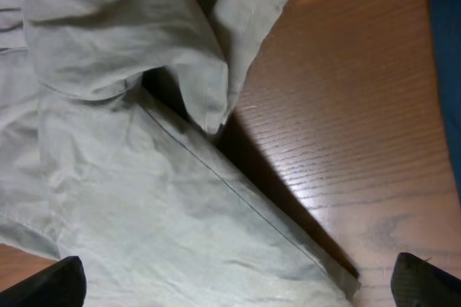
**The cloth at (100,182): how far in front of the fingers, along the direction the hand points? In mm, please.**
175 millimetres

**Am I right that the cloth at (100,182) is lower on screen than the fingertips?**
no

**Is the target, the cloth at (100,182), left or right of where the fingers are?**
left

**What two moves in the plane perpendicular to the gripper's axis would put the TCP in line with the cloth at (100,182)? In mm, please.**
122 millimetres to the left / 58 millimetres down

